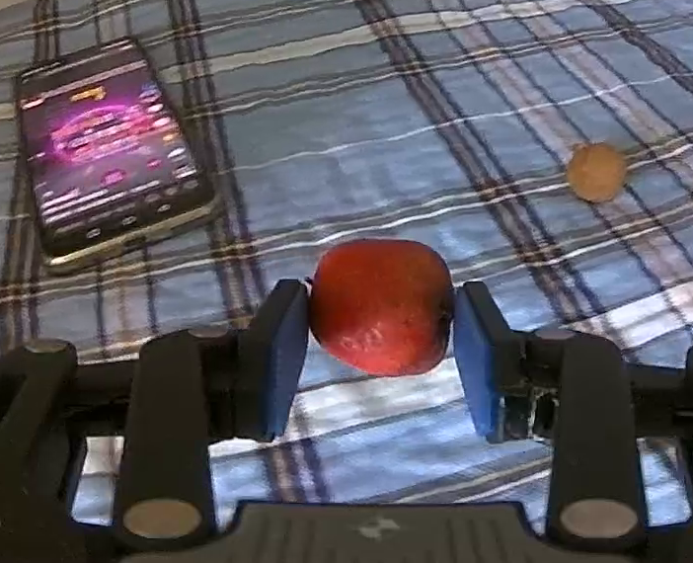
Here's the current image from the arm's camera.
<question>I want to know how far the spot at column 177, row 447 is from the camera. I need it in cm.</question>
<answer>8.0cm.</answer>
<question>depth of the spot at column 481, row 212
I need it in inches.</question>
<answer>11.3in.</answer>
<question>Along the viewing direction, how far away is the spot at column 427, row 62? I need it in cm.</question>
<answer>36.5cm.</answer>
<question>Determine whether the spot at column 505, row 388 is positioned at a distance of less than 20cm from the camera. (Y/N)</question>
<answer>Y.</answer>
